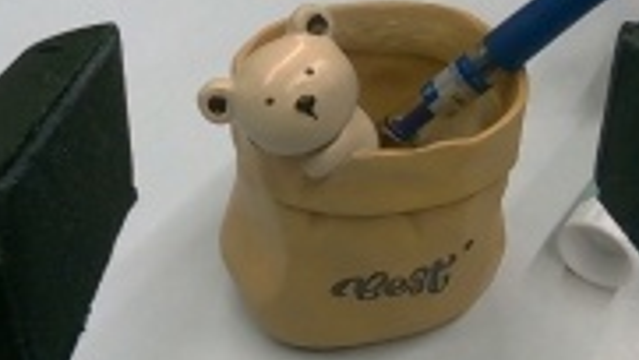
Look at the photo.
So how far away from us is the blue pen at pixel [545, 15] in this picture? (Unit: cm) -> 18.7
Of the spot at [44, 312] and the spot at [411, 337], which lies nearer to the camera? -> spot at [44, 312]
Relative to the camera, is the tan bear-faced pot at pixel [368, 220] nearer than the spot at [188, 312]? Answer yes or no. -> Yes
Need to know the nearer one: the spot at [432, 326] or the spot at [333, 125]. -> spot at [333, 125]
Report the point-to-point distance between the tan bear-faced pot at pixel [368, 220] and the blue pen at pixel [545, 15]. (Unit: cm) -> 6.7
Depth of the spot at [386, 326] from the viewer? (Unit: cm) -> 22.1
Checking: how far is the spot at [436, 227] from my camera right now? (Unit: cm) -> 19.9
